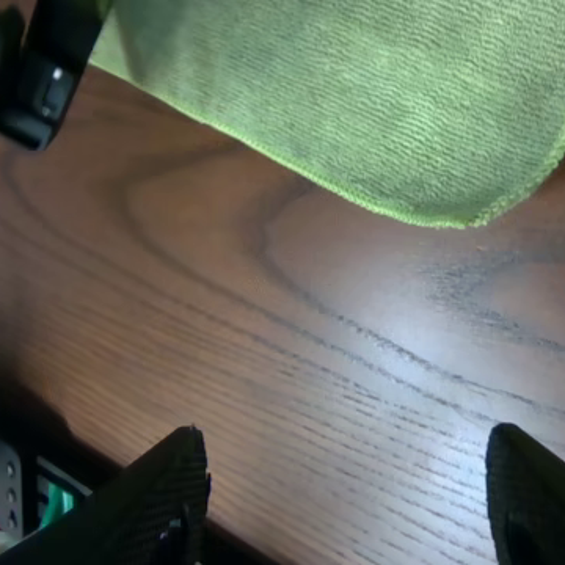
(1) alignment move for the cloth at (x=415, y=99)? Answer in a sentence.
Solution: Relative to where the gripper currently aims, the cloth at (x=415, y=99) lies 2.7 cm right and 5.4 cm up.
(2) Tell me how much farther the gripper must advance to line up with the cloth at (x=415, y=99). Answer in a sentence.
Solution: The axial distance from the jaws to the cloth at (x=415, y=99) is 12.2 cm.
